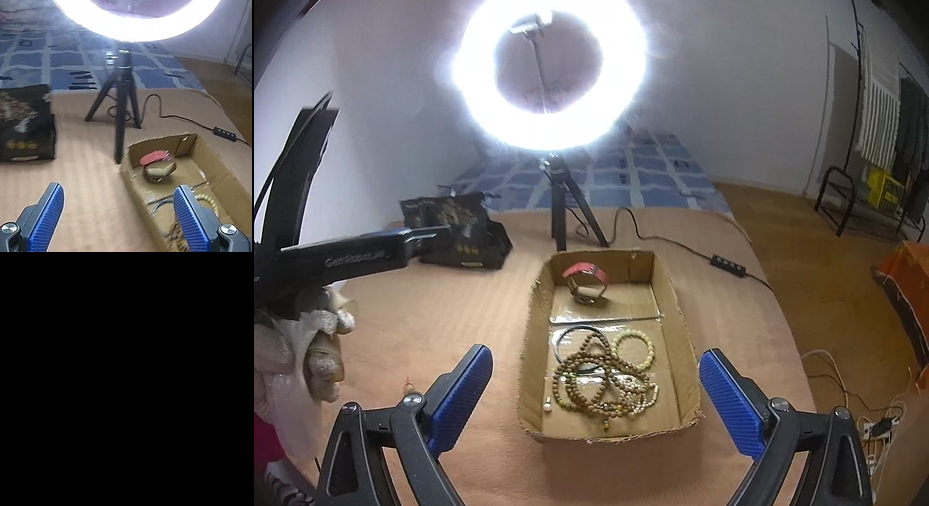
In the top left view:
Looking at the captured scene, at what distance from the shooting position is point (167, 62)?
846mm

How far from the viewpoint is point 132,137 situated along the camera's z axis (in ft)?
1.48

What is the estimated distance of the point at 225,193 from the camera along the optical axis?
1.123 ft

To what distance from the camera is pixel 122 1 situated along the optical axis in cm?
26.0

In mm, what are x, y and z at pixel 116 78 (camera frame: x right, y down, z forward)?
(-16, -80, 349)

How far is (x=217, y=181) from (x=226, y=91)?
1355 mm

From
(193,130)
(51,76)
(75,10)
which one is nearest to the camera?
(75,10)

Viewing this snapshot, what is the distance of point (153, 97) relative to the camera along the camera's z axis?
586mm

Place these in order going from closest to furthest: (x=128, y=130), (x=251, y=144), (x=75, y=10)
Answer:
1. (x=75, y=10)
2. (x=128, y=130)
3. (x=251, y=144)

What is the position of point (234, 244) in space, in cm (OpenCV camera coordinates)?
(4.2, 4.4, 6.2)

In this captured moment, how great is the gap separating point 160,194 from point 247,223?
17.1 cm

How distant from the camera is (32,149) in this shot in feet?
1.09

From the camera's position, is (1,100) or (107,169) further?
(107,169)

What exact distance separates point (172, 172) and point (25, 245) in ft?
1.04

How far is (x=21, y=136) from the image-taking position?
317mm

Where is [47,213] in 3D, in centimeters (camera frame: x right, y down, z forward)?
(-3.9, 4.4, 9.3)

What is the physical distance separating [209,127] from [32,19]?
0.92 metres

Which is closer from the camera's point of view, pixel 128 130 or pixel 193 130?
pixel 128 130

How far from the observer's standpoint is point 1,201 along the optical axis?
0.922 ft

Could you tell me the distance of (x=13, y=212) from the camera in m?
0.27

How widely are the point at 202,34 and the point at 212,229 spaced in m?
2.01

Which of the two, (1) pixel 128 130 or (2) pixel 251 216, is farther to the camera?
(1) pixel 128 130

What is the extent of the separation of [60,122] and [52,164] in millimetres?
117
